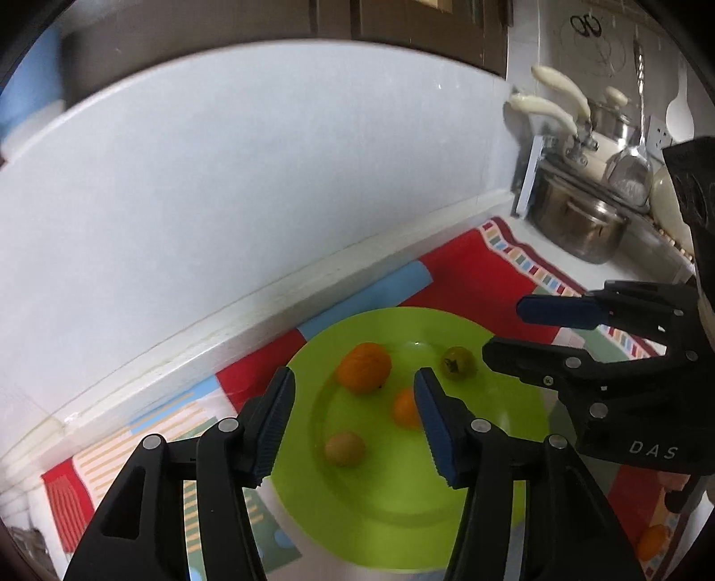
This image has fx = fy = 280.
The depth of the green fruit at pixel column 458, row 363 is 20.3cm.
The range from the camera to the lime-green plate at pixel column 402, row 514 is 14.2cm.
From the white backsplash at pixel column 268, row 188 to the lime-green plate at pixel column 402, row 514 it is 24.1cm.
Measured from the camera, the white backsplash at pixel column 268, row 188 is 17.2cm away.
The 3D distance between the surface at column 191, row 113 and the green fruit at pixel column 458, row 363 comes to 25.3cm.
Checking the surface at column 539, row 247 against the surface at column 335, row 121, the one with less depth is the surface at column 335, row 121.
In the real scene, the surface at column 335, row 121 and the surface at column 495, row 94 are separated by 25.4cm, point to point.
